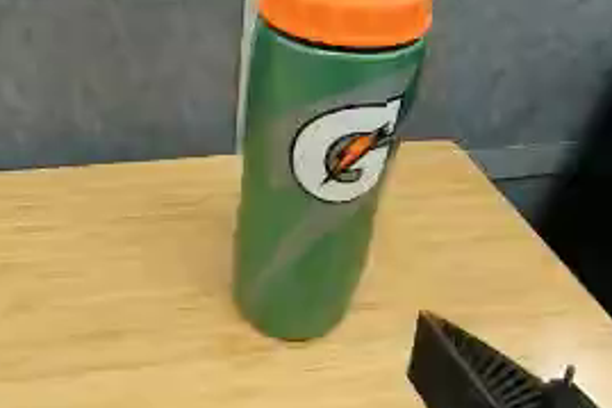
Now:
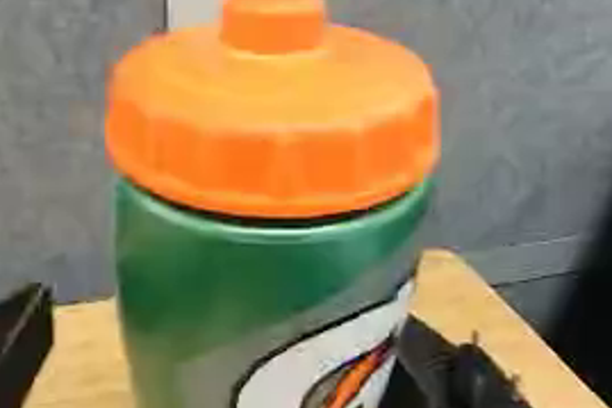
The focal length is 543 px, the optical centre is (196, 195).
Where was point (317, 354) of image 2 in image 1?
[338, 123]
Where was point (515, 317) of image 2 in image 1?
[492, 187]
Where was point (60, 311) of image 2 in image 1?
[154, 163]
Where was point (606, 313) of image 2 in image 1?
[580, 206]
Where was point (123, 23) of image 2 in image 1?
out of view
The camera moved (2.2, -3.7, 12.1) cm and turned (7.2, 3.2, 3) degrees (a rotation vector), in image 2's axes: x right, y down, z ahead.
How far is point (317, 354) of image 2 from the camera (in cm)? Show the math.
Match in image 1: (338, 123)
Lens distortion: small
With the camera's turn undone = (338, 123) rotated by (-7.2, -3.2, -3) degrees = (303, 186)
Parallax in y = 186 − 354 = -168 px
Pixels from centre = 186 − 195 = -9 px
Depth = (focal length × move down − pixels from centre × move ahead) / parallax = (543 × (-3.7) − (-9) × 12.1) / (-168) = (-2009.1 − (-108.9)) / (-168) = -1900.2 / (-168) = 11.3 cm
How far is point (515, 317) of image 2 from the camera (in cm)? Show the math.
Match in image 1: (492, 187)
Lens distortion: small
With the camera's turn undone = (492, 187) rotated by (-7.2, -3.2, -3) degrees = (456, 240)
Parallax in y = 240 − 317 = -77 px
Pixels from centre = 240 − 195 = 45 px
Depth = (focal length × move down − pixels from centre × move ahead) / parallax = (543 × (-3.7) − 45 × 12.1) / (-77) = (-2009.1 − 544.5) / (-77) = -2553.6 / (-77) = 33.2 cm
